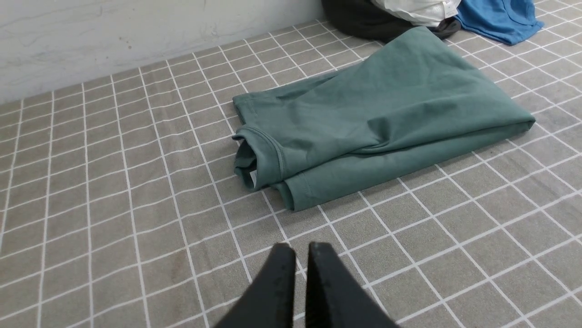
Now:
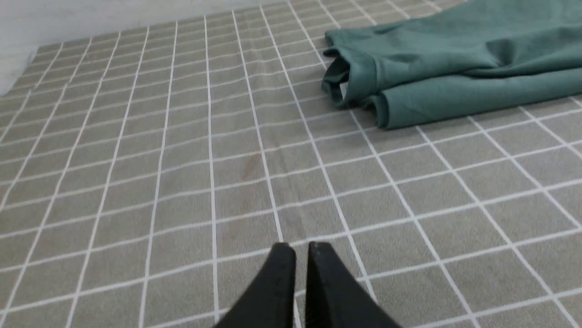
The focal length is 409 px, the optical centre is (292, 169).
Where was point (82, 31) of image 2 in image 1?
out of view
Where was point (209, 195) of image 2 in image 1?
[142, 305]
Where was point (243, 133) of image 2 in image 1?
[167, 228]
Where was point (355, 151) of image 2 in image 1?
[269, 238]
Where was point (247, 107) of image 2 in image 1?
[167, 194]
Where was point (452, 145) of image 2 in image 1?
[346, 223]
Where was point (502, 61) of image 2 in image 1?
[381, 137]
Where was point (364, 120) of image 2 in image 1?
[275, 200]
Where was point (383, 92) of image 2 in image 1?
[287, 181]
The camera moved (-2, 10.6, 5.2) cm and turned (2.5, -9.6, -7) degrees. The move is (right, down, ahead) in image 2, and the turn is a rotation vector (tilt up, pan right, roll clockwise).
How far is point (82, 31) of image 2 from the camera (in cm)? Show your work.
Match in image 1: out of view, so can't triangulate
Depth ≈ 71.5 cm
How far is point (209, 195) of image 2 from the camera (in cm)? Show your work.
Match in image 1: (142, 305)
Lens distortion: small
Corrected for the turn = (142, 305) rotated by (-2.5, 9.6, 7) degrees = (199, 303)
Disparity in y = 303 - 195 = 108 px
Pixels from centre = 303 - 169 = 134 px
Depth = (focal length * move down - pixels from centre * move ahead) / disparity = (409 * 10.6 - 134 * 5.2) / 108 = (4335.4 - 696.8) / 108 = 3638.6 / 108 = 33.7 cm
